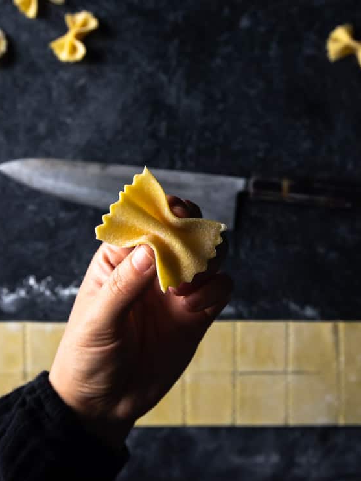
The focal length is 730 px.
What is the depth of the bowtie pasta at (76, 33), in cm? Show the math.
Edges: (88, 11), (61, 62)
Actual size: about 4.8 cm
Apparent size = sqrt((88 - 61)^2 + (62 - 11)^2) = 58 px
Depth = focal length * actual size / apparent size = 730 * 4.8 / 58 = 60.4 cm
